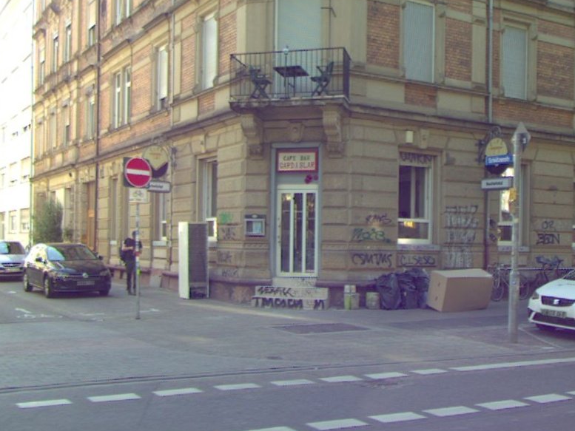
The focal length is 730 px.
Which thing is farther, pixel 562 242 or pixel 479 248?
pixel 562 242

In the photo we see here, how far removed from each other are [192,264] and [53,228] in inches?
635

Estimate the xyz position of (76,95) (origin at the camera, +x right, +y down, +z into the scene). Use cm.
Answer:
(-911, -495, 3131)

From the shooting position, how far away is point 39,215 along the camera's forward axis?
3262 cm

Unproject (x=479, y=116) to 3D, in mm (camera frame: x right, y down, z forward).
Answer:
(5065, -2505, 19486)

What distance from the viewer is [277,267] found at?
1820 cm

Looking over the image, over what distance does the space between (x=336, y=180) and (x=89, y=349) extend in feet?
29.5

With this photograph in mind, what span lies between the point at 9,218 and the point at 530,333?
38.2 metres

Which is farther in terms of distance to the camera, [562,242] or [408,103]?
[562,242]

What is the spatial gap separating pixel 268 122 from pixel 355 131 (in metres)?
2.13

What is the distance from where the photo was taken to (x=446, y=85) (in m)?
19.3

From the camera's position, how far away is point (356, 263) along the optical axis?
58.0 feet

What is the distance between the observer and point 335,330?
1238cm

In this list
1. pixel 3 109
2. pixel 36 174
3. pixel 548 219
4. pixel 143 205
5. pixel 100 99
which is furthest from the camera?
pixel 3 109

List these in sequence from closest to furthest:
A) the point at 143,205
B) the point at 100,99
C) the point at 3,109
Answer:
1. the point at 143,205
2. the point at 100,99
3. the point at 3,109

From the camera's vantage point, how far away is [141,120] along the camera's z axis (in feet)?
80.5

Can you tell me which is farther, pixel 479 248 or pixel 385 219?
pixel 479 248

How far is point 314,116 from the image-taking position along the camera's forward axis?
58.1 feet

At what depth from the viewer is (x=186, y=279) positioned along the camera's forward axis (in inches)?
750

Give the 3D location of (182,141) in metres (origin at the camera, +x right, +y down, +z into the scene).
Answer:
(-3.06, -2.05, 21.06)

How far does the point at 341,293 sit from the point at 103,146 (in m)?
13.7

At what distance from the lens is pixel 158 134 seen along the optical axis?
2184cm

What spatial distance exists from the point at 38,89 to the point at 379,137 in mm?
22564
